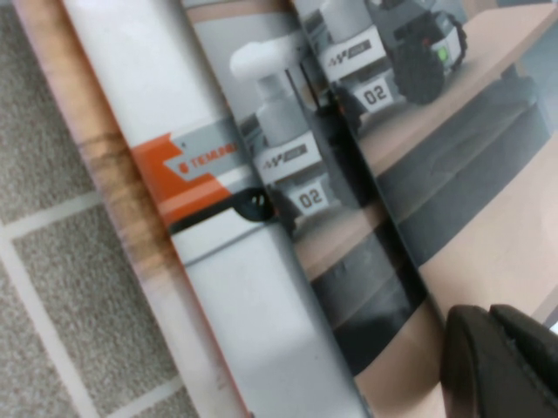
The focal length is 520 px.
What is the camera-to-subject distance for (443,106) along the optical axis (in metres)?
0.122

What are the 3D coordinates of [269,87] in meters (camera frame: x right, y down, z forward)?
(-0.001, -0.027, 0.108)

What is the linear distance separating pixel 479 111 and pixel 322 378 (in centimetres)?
7.2

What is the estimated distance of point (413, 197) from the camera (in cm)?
12.2

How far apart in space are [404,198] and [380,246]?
1.3cm

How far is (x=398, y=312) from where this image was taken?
120 mm

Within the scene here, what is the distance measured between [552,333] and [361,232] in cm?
4.1

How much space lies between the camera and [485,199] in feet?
0.427

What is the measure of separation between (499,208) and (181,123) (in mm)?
82

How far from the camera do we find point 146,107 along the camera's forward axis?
0.097 metres

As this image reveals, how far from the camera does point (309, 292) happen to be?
11.1 centimetres

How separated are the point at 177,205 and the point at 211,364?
0.104 ft

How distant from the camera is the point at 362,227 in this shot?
0.384ft

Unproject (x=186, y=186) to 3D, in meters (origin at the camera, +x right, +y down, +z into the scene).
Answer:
(-0.017, -0.006, 0.100)

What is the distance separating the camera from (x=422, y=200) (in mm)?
123

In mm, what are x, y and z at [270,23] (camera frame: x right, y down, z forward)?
(-1, -40, 109)

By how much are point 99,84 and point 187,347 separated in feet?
0.167

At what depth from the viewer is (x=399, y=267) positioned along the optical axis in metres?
0.122
